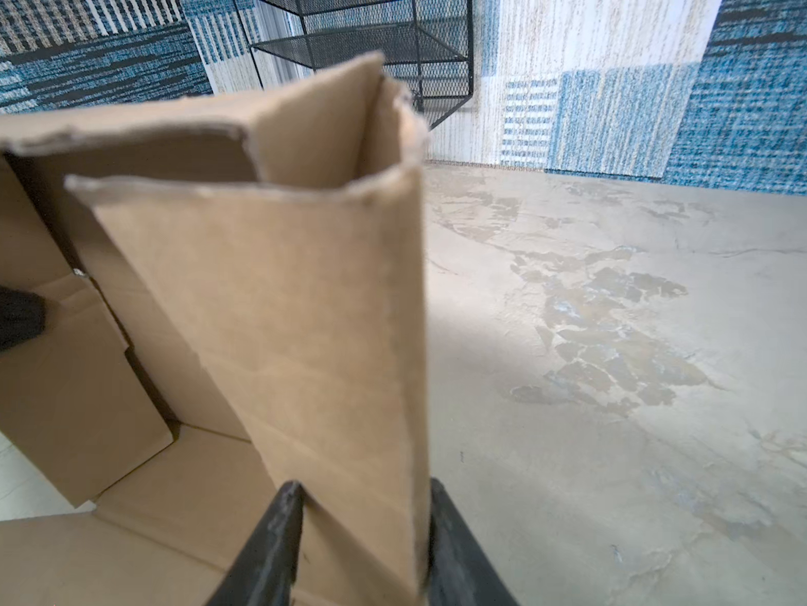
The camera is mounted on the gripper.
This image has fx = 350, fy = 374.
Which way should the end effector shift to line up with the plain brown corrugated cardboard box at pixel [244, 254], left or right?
left

